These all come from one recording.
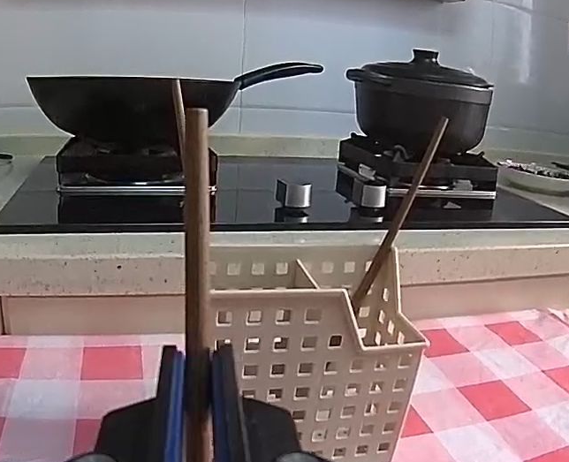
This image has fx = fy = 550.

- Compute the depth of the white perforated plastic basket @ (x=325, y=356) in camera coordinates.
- Roughly 321 mm from the viewpoint.
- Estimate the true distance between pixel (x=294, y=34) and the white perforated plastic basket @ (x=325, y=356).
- approx 879 mm
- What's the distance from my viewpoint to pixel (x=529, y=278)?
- About 650 mm.
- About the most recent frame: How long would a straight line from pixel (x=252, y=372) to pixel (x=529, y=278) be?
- They're about 471 mm apart.
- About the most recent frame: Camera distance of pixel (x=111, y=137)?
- Pixel (x=111, y=137) sits about 687 mm away.
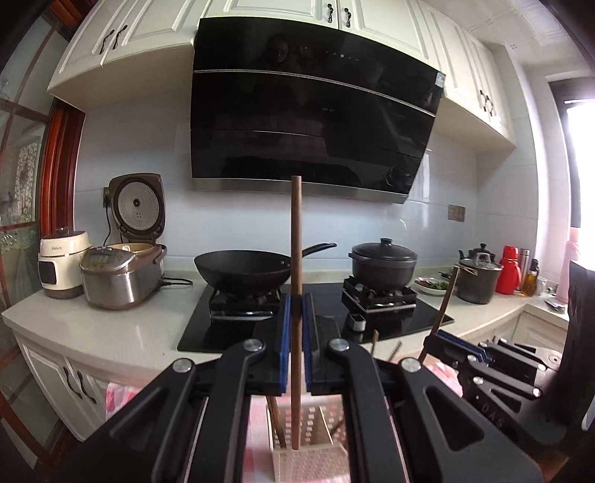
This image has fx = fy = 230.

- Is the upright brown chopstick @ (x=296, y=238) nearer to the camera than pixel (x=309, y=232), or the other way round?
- The upright brown chopstick @ (x=296, y=238), it seems.
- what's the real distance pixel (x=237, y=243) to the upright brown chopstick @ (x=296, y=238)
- Around 847 mm, point to point.
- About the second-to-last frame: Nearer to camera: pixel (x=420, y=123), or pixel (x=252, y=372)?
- Pixel (x=252, y=372), it seems.
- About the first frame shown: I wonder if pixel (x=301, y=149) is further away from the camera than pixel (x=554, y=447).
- Yep
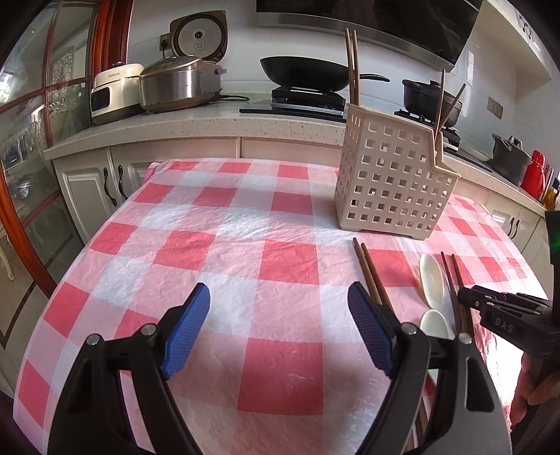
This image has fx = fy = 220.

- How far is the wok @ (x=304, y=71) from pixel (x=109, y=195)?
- My estimate is 662 mm.
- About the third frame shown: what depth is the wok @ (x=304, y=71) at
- Maybe 466 mm.
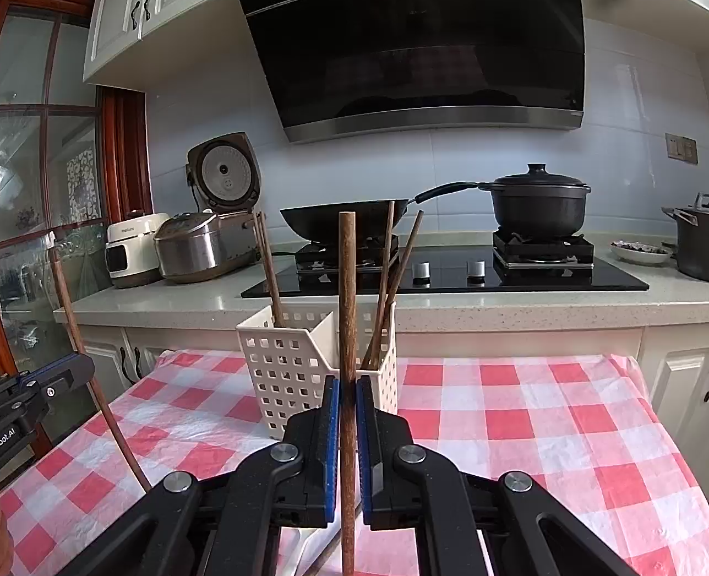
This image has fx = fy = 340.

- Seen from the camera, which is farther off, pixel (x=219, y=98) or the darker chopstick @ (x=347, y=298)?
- Pixel (x=219, y=98) is farther.
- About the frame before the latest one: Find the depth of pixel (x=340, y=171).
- Close to 277 mm.
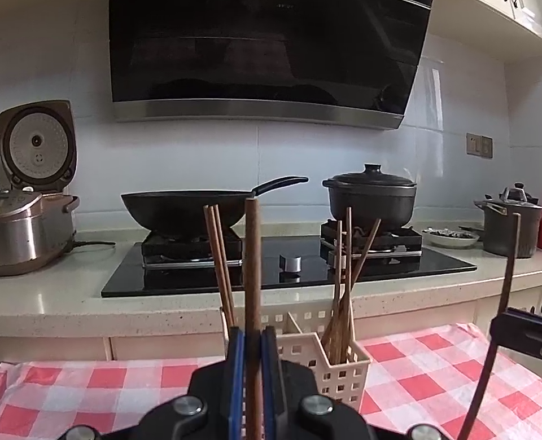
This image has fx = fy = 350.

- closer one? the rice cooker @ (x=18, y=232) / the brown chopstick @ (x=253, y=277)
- It's the brown chopstick.
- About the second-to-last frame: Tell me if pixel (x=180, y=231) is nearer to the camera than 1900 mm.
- Yep
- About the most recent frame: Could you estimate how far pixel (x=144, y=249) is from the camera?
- Depth: 681 mm.
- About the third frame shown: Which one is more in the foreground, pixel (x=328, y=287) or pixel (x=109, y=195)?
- Pixel (x=328, y=287), I think.
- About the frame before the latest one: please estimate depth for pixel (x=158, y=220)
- About 981 mm.
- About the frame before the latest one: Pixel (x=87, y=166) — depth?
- The camera is 1051 mm from pixel (x=87, y=166).
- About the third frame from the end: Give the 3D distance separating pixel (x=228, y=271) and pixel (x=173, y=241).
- Roughly 80 mm.
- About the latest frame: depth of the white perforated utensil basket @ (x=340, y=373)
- I'd estimate 324 mm.
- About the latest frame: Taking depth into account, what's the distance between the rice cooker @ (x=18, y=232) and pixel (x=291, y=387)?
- Around 753 mm.
